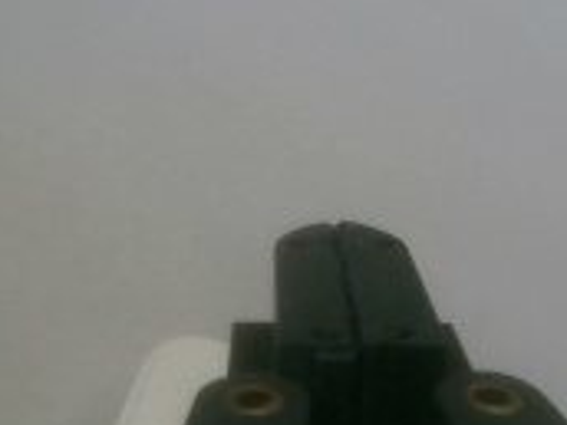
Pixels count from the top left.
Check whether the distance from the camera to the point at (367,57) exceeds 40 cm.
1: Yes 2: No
2
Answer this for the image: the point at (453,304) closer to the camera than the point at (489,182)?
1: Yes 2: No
1
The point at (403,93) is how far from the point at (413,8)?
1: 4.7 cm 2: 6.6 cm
2
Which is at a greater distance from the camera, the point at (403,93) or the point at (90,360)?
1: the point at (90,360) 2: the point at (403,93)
2
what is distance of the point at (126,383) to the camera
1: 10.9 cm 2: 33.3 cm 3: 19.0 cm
3
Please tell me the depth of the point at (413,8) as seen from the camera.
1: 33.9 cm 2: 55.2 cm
1
